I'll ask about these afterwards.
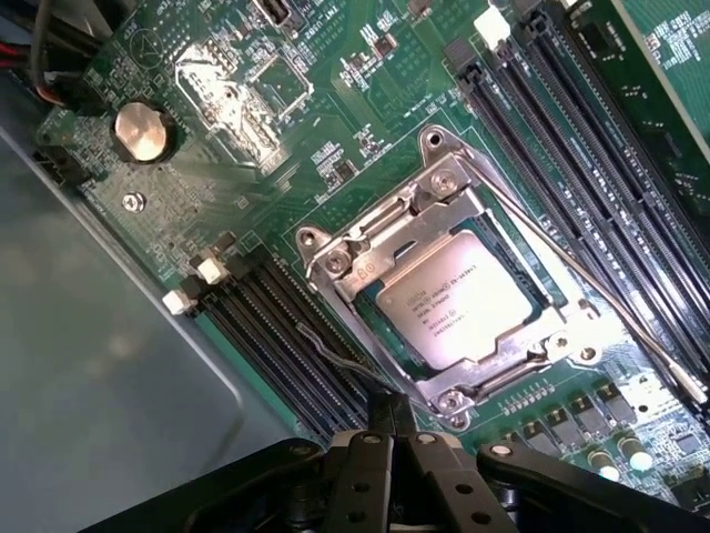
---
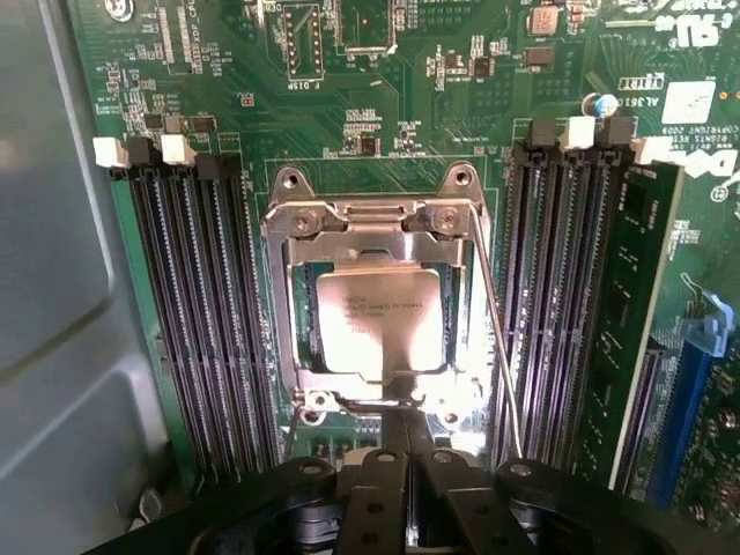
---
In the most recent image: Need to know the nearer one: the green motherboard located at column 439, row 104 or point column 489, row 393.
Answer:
green motherboard located at column 439, row 104
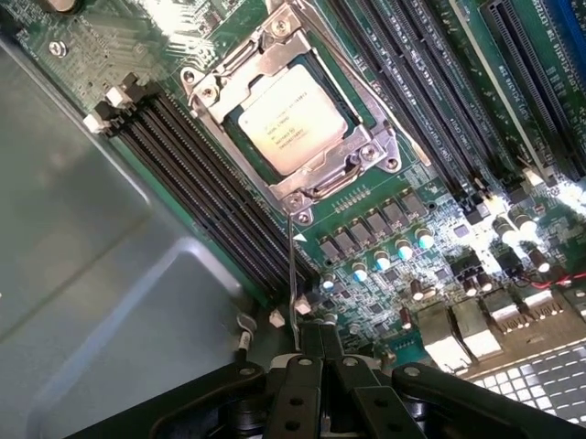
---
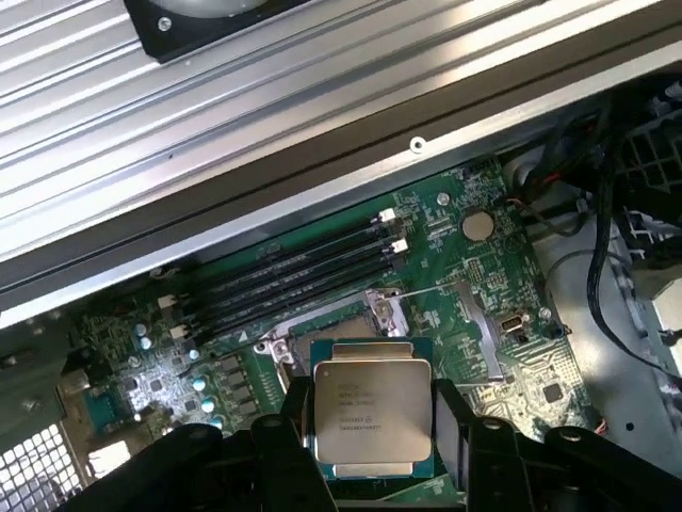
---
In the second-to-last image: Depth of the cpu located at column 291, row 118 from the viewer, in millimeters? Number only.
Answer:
173
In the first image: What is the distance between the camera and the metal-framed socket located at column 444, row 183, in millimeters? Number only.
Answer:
142
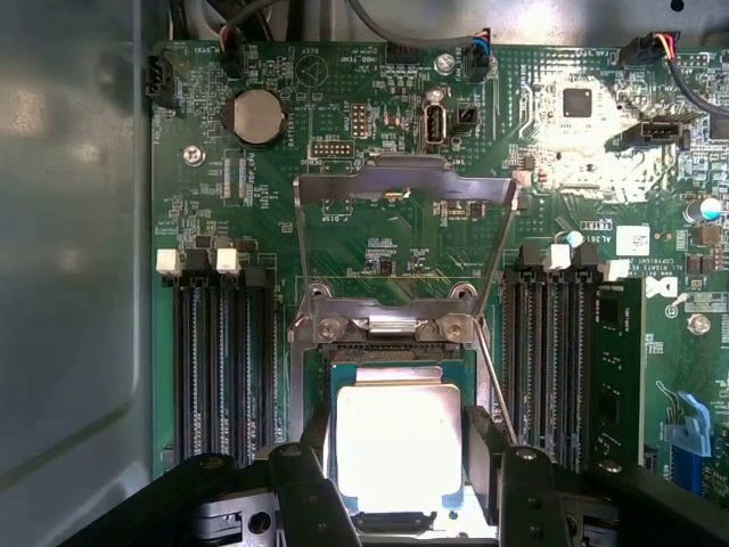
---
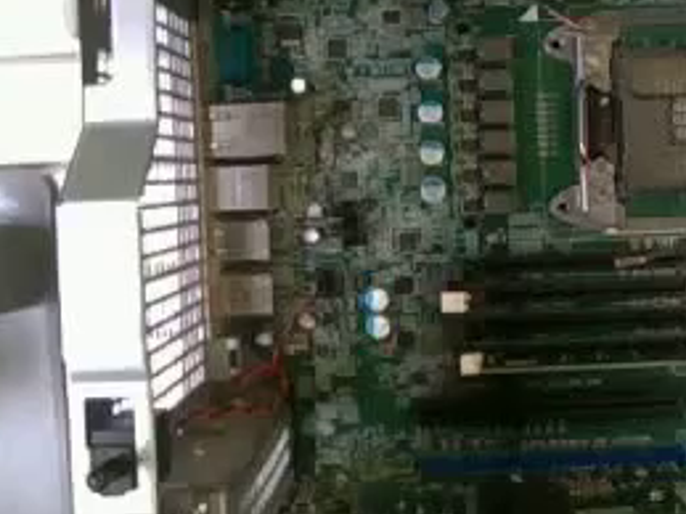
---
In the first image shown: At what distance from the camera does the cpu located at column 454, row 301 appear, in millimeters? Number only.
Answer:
152
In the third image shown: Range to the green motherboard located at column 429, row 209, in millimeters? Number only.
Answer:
192
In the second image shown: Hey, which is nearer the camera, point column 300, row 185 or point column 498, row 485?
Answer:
point column 498, row 485
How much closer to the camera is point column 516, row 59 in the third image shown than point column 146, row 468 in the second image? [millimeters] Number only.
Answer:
40
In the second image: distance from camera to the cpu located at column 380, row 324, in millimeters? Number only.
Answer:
160
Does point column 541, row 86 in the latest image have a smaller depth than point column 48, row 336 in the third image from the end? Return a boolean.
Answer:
false
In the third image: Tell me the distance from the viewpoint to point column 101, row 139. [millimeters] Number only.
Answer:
200
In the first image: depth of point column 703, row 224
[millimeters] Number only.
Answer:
130
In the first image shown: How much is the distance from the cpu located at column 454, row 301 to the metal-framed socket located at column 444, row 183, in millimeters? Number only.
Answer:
41
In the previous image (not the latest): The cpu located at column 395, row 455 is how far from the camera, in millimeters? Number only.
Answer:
134
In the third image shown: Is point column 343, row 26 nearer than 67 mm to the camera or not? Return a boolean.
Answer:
false
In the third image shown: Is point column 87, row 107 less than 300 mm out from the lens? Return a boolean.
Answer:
true
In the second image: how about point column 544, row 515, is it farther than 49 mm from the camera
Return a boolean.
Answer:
true
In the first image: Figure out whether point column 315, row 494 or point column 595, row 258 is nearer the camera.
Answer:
point column 315, row 494
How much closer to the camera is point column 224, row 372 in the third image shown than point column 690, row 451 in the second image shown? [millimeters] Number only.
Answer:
69
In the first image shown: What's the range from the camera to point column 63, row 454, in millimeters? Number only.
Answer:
116
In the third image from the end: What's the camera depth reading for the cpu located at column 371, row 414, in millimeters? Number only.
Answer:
136
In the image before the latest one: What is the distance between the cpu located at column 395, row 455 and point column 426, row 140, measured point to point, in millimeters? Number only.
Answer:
105
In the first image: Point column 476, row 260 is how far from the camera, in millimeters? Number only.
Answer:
147
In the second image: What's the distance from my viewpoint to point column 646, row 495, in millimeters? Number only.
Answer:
192
